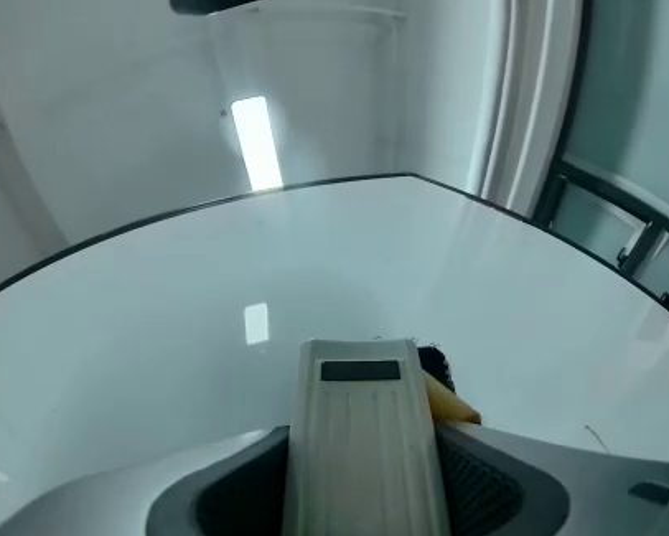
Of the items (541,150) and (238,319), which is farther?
(541,150)

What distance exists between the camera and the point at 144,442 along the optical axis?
8.8 cm

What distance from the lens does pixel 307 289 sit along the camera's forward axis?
0.628 ft

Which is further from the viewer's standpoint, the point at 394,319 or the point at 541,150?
the point at 541,150

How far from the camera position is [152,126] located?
1.482 metres

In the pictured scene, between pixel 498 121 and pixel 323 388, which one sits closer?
pixel 323 388

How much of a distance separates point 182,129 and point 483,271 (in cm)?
210.8

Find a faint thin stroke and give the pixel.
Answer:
(592, 431)

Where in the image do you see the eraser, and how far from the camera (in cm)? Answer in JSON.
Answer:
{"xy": [368, 475], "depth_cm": 5.6}

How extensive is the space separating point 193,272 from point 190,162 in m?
1.974

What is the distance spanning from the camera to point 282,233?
0.278 metres

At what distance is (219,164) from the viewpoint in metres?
1.840

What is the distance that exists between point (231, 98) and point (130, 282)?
1976 millimetres

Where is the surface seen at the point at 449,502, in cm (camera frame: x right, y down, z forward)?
(3.5, 7.1, 5.1)

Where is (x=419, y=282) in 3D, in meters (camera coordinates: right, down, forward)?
(0.072, 0.011, 0.203)

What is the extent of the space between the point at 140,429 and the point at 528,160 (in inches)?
85.52

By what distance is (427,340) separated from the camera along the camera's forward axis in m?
0.149

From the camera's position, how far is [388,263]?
22.8 centimetres

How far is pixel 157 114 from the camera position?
4.781ft
